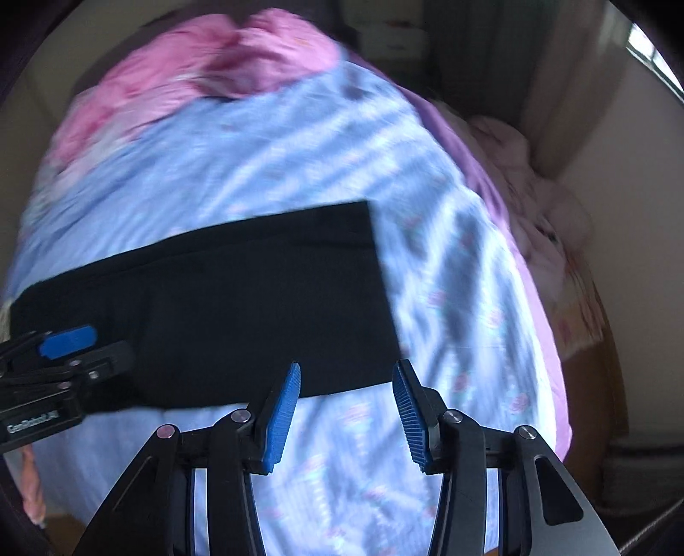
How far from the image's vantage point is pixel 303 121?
33.9 cm

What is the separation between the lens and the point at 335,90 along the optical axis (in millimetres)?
386

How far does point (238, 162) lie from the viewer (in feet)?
1.024

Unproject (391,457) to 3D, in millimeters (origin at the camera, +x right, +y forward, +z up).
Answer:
(39, 192, -140)

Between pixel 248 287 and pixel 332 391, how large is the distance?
129 mm

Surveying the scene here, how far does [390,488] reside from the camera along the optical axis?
0.183m

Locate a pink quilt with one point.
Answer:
(205, 81)

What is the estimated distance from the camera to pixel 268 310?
0.240m

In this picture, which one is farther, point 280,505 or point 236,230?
point 236,230

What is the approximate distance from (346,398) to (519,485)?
17.7 centimetres

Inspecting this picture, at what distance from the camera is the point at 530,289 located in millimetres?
309

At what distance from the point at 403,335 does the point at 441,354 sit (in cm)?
3.8

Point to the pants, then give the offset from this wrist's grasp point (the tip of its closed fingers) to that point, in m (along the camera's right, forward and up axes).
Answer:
(239, 308), offset (-0.104, 0.113, 0.022)

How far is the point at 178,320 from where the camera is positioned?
0.241 m

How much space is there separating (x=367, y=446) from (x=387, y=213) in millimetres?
228

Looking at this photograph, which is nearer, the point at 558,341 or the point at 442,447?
the point at 442,447

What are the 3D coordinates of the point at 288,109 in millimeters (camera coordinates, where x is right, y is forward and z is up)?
(-97, 362, 315)

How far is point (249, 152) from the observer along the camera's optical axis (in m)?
0.319

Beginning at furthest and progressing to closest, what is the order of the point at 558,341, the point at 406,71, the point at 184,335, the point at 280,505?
the point at 406,71 → the point at 558,341 → the point at 184,335 → the point at 280,505
